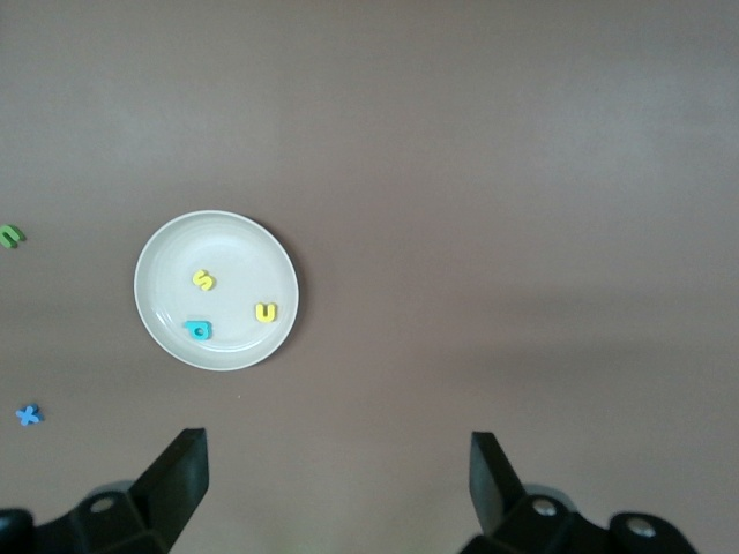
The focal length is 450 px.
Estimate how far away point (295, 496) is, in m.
0.62
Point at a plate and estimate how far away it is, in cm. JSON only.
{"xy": [214, 279], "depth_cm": 55.4}
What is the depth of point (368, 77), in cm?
51.8
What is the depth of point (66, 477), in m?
0.61
